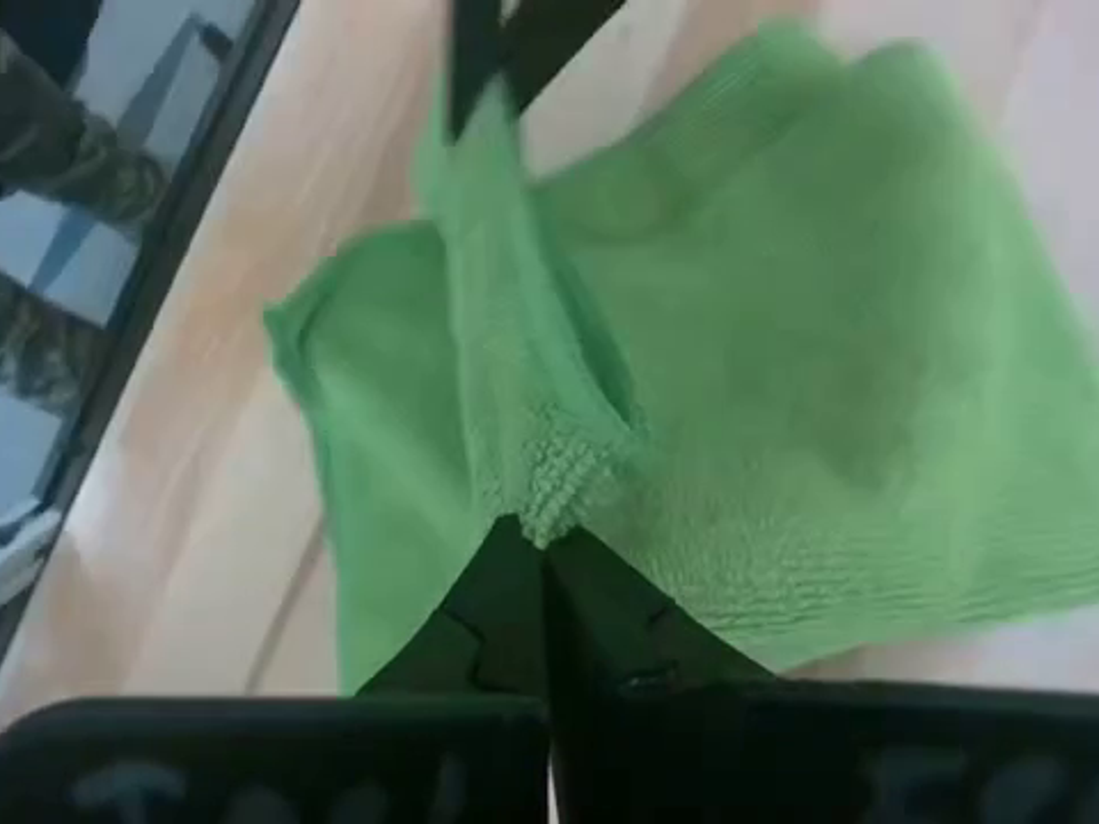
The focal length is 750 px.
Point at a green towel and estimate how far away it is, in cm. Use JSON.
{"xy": [717, 351], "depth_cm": 19.2}
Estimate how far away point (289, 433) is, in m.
0.249
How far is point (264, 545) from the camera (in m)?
0.245
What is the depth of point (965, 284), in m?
0.174
